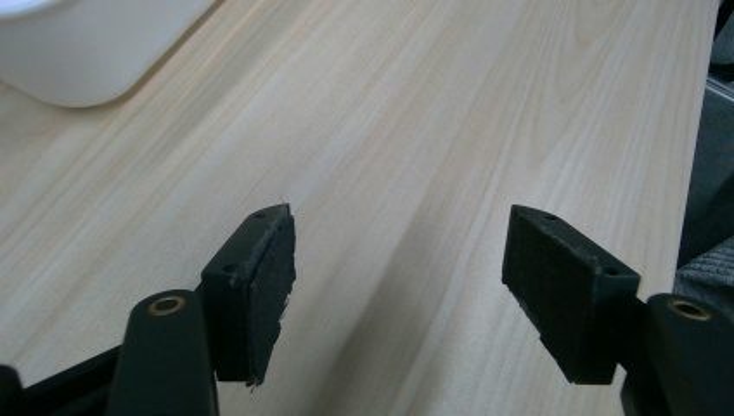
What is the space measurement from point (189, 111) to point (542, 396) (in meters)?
0.172

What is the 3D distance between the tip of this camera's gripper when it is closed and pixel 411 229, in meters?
0.034

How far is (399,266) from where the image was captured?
0.141 metres

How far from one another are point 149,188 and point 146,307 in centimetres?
9.1

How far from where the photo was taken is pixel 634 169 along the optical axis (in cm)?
17.2

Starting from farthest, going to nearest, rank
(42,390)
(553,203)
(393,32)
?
(393,32)
(553,203)
(42,390)

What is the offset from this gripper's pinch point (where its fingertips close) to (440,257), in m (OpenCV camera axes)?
(0.019, 0.011, 0.031)

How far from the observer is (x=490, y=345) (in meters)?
0.135

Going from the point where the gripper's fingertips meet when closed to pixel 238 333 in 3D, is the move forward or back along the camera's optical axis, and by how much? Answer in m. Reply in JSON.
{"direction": "back", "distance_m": 0.046}

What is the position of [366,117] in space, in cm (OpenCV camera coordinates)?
(0.0, -4.0, 16.4)

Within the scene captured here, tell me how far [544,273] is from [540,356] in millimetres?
75

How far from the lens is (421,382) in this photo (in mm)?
127

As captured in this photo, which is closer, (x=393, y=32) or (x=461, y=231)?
(x=461, y=231)

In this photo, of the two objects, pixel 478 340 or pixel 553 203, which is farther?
pixel 553 203

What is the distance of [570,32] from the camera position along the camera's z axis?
7.91 inches

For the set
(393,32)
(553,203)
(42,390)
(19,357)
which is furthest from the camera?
(393,32)

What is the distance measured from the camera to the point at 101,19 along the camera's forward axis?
125mm

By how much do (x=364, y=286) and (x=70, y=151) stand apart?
12.2cm

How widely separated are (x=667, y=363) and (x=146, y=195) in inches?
6.03

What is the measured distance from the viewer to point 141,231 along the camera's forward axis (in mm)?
133

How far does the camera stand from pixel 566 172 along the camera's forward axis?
167 mm

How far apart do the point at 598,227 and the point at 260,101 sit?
0.502 feet

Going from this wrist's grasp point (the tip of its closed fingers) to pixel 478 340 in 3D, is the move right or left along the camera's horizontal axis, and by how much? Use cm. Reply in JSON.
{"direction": "right", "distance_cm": 3.0}

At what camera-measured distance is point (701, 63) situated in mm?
205

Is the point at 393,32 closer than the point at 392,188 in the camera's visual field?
No

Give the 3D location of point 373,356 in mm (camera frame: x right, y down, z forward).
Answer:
(2, 51, 128)

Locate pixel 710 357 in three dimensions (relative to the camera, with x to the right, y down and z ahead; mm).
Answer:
(47, 21, 51)
